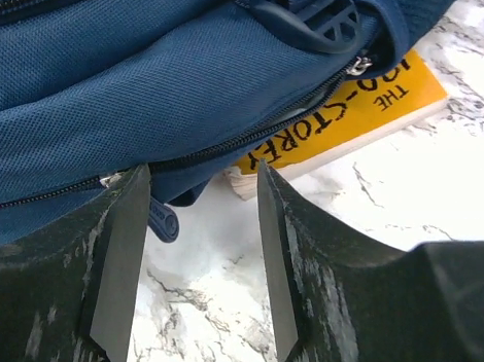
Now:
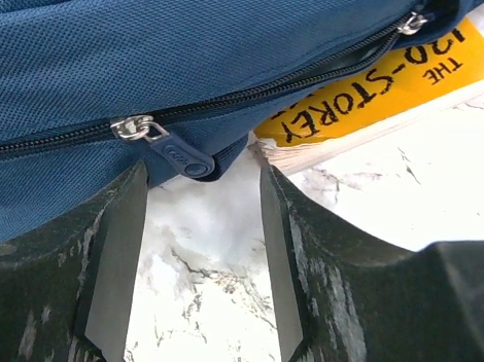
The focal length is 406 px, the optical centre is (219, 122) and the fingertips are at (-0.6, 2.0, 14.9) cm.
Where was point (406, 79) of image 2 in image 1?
[358, 106]
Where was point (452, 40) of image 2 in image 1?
[399, 68]
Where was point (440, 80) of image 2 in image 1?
[388, 107]
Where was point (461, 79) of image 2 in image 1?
[407, 106]
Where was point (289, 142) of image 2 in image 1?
[253, 169]
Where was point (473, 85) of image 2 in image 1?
[417, 111]
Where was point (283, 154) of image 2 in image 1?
[247, 180]
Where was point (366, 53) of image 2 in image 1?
[318, 98]
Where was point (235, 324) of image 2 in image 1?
[209, 339]
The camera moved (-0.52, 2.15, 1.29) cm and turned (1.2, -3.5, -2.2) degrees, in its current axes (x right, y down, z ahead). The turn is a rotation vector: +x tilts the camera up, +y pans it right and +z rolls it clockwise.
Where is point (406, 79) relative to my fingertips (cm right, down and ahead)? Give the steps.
In image 1: (358, 106)
Lens distortion: small
With the camera's turn undone = (358, 106) rotated by (-1.2, 3.5, 2.2) degrees = (387, 120)
Shift in y = 120 - 79 = 41 px
Pixels from centre = 120 - 122 = -2 px
Depth = (focal length · move down - pixels from centre · move ahead) / shift = (406 · 2.15 - (-2) · 1.29) / 41 = (872.9 - (-2.58)) / 41 = 875.48 / 41 = 21.4 cm
Right of the camera = (x - centre x) · depth / focal length = (406 - 219) · 21.4 / 406 = 9.9 cm
Down from the camera = (y - centre y) · depth / focal length = (79 - 122) · 21.4 / 406 = -2.3 cm
Offset = (right, down, depth) - fingertips = (9.9, -2.3, 21.4) - (-0.6, 2.0, 14.9) = (10.5, -4.3, 6.5) cm
Would the fingertips close on that exact spot? no
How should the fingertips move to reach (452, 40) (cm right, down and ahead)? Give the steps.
In image 1: (399, 68)
Lens distortion: small
With the camera's turn undone = (399, 68) rotated by (-1.2, 3.5, 2.2) degrees = (431, 83)
Shift in y = 83 - 40 = 43 px
Pixels from centre = 83 - 122 = -39 px
Depth = (focal length · move down - pixels from centre · move ahead) / shift = (406 · 2.15 - (-39) · 1.29) / 43 = (872.9 - (-50.31)) / 43 = 923.21 / 43 = 21.5 cm
Right of the camera ≈ 12.5 cm
Down from the camera ≈ -4.4 cm
Offset = (right, down, depth) - fingertips = (12.5, -4.4, 21.5) - (-0.6, 2.0, 14.9) = (13.1, -6.4, 6.6) cm
Would the fingertips close on that exact spot? no
